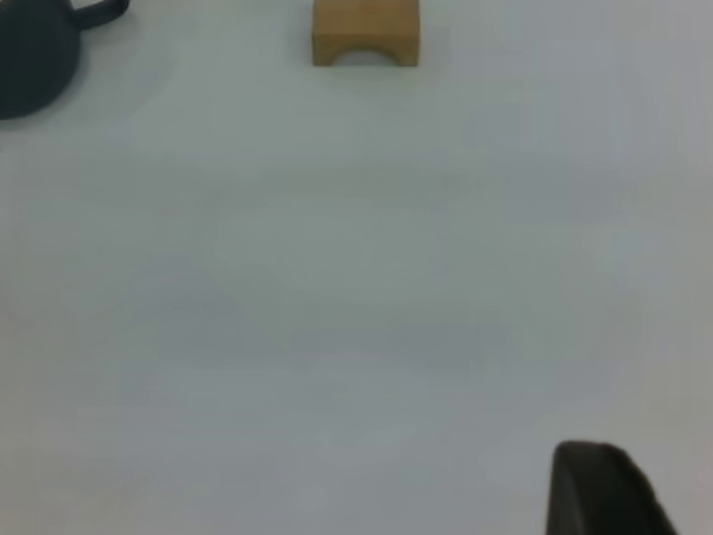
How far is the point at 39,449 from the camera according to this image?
47.7 cm

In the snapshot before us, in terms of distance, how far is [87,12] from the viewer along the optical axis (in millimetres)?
585

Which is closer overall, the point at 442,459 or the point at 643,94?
the point at 442,459

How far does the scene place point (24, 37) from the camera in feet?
1.700

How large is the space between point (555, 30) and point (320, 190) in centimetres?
17.4

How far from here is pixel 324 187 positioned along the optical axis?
54.6cm

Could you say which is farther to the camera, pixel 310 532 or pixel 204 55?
pixel 204 55

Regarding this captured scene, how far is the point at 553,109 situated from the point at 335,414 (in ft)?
0.708

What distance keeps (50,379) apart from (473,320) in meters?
0.211

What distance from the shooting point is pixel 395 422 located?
1.598 feet

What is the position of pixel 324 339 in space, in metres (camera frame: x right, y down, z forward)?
(-0.016, 0.036, 0.505)

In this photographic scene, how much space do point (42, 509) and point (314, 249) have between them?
7.24 inches

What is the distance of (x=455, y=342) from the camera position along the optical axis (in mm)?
507

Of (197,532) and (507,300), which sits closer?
(197,532)

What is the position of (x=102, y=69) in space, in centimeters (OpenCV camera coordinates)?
(-14.8, -11.6, 58.0)

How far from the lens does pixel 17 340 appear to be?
19.73 inches

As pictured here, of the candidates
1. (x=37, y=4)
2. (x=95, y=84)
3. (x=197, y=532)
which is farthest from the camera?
(x=95, y=84)

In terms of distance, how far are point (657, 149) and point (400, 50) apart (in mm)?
150

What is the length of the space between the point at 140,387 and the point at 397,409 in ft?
0.410

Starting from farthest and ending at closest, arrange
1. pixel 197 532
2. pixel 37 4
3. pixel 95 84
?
pixel 95 84 > pixel 37 4 > pixel 197 532

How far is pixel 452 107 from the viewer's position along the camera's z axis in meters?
0.572

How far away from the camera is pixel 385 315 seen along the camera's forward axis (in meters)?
0.512

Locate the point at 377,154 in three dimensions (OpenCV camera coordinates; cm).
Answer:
(1.1, -6.2, 55.6)
